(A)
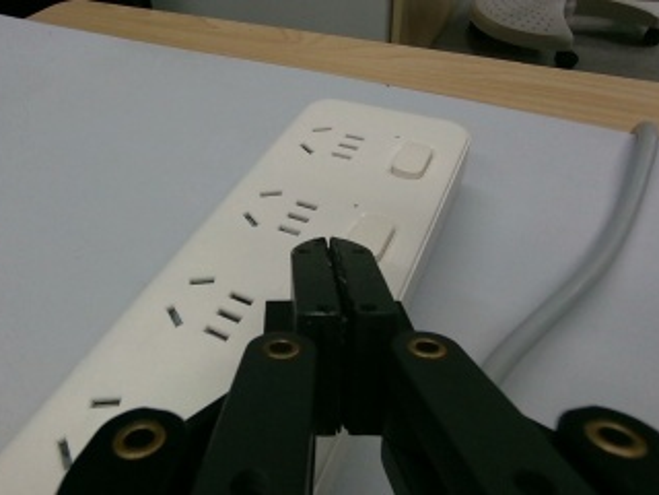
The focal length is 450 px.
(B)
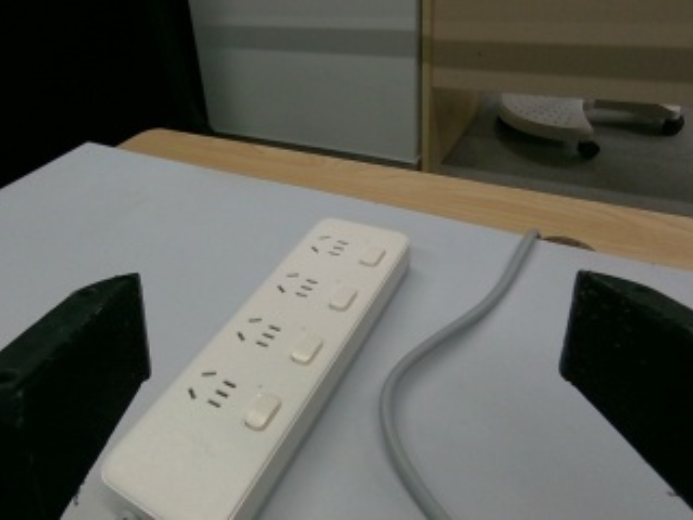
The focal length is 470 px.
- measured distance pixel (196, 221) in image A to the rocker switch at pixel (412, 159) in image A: 9.3 cm
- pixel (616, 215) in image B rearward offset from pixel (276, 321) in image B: 13.2 cm
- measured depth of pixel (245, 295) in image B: 32.8 cm
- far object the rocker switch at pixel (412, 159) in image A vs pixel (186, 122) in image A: pixel (186, 122) in image A
